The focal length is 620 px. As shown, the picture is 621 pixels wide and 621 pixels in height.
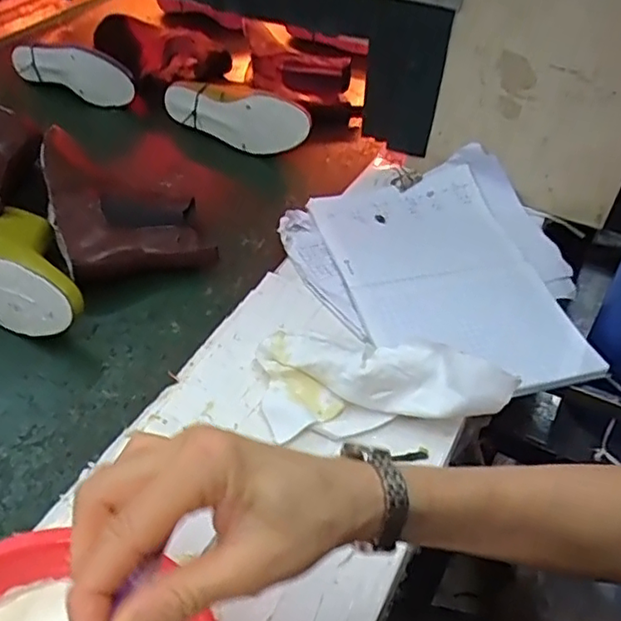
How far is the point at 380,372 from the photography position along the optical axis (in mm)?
513

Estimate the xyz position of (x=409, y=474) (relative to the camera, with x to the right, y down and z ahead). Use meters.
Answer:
(0.050, 0.083, 0.312)

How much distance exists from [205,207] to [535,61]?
0.43 meters

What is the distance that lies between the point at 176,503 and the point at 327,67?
85.4cm

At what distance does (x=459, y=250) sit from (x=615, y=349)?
188 mm

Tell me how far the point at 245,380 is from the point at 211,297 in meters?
0.15

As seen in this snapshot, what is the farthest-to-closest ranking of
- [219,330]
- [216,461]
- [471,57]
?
[471,57]
[219,330]
[216,461]

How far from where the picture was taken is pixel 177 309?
2.134 feet

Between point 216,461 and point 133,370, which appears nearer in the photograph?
point 216,461

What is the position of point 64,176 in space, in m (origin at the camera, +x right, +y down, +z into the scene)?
(-0.278, -0.151, 0.701)

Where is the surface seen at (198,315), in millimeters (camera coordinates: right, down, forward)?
(-118, 5, 651)

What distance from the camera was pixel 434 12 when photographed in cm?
67.5

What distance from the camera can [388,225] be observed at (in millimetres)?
713

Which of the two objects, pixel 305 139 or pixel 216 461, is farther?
pixel 305 139

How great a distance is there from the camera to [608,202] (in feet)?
2.34

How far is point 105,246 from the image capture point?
671 mm

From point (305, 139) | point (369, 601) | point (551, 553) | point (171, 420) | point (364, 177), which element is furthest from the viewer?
point (305, 139)

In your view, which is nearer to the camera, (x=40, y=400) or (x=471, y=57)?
(x=40, y=400)

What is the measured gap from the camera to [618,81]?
26.61 inches

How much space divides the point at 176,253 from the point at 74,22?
84.9 cm

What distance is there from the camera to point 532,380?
57.1cm

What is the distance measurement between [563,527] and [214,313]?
1.375ft

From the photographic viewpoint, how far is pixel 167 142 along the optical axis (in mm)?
961
